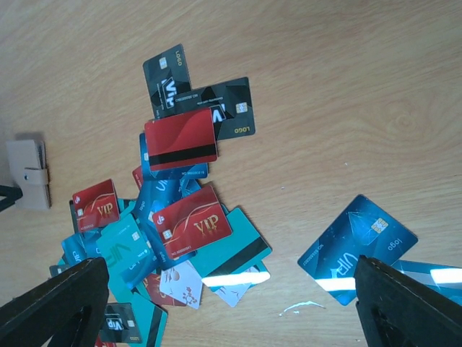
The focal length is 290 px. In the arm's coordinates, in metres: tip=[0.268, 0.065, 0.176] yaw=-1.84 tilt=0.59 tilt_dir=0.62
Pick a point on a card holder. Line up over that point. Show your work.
Card holder: at (26, 153)
Where the gripper would land: (320, 195)
Offset right in the picture ~ -0.408 m
Offset up in the picture ~ 0.030 m
Picture right, in the arm's axes = (cos(yaw), sin(yaw)) = (cos(-1.84), sin(-1.84)) = (-0.266, -0.964)
Picture up, in the arm's axes = (-sin(yaw), cos(yaw)) = (0.964, -0.266)
Move = offset right * picture right + offset up * picture up = -0.408 * (-0.266, -0.964) + 0.030 * (0.964, -0.266) = (0.137, 0.385) m
New position = tip + move = (0.268, 0.065) + (0.137, 0.385) = (0.405, 0.450) m
Length of the move = sqrt(0.137**2 + 0.385**2) = 0.409 m
Already lined up (within 0.02 m)? 0.409 >= 0.02, so no
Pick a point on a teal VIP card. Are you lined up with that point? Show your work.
Teal VIP card: at (229, 256)
Where the gripper would land: (320, 195)
Offset right in the picture ~ -0.086 m
Offset up in the picture ~ -0.068 m
Picture right, in the arm's axes = (cos(yaw), sin(yaw)) = (cos(-1.84), sin(-1.84)) = (-0.266, -0.964)
Picture up, in the arm's axes = (-sin(yaw), cos(yaw)) = (0.964, -0.266)
Move = offset right * picture right + offset up * picture up = -0.086 * (-0.266, -0.964) + (-0.068) * (0.964, -0.266) = (-0.043, 0.101) m
New position = tip + move = (0.268, 0.065) + (-0.043, 0.101) = (0.225, 0.166) m
Length of the move = sqrt((-0.043)**2 + 0.101**2) = 0.110 m
Lined up (within 0.02 m)? 0.110 >= 0.02, so no
